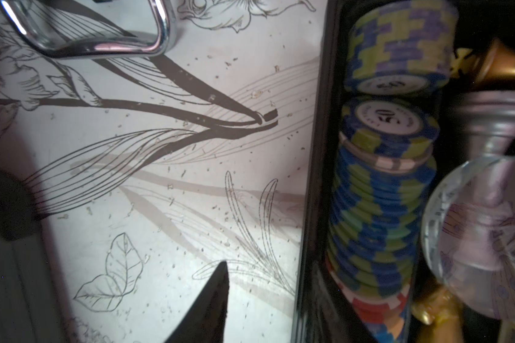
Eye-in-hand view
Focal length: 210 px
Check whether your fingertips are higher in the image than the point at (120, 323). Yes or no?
Yes
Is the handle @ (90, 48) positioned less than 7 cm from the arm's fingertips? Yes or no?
No
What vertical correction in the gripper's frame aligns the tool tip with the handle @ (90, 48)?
8.8 cm up
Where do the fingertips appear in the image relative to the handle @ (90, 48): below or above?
Below
